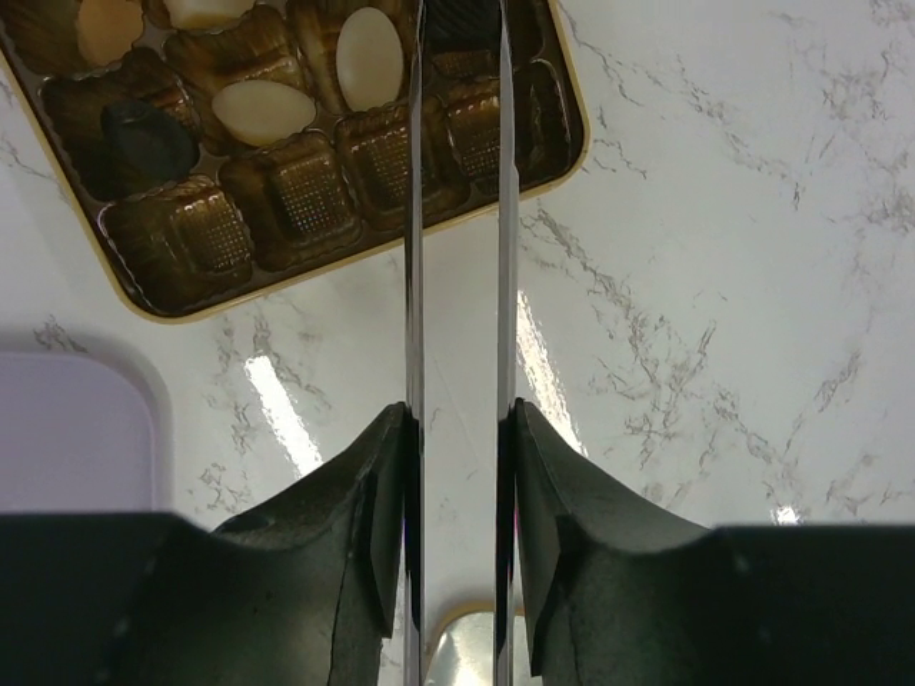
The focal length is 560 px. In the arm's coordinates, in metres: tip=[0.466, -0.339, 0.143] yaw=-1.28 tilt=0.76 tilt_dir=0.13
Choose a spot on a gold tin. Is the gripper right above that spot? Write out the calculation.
Gold tin: at (255, 239)
Where the gripper would land: (424, 351)
Gap right in the picture ≈ -0.066 m
Gap up in the picture ≈ 0.050 m
Picture right, in the arm's axes = (cos(yaw), sin(yaw)) = (cos(-1.28), sin(-1.28)) = (0.287, -0.958)
Picture up, in the arm's axes = (-sin(yaw), cos(yaw)) = (0.958, 0.287)
Move = gap right × picture right + gap up × picture up = -0.066 × (0.287, -0.958) + 0.050 × (0.958, 0.287) = (0.029, 0.078) m
Target = tip + move = (0.466, -0.339) + (0.029, 0.078) = (0.495, -0.261) m
Distance to move = √(0.029² + 0.078²) = 0.083 m
Lined up (within 0.02 m)? 0.083 ≥ 0.02, so no
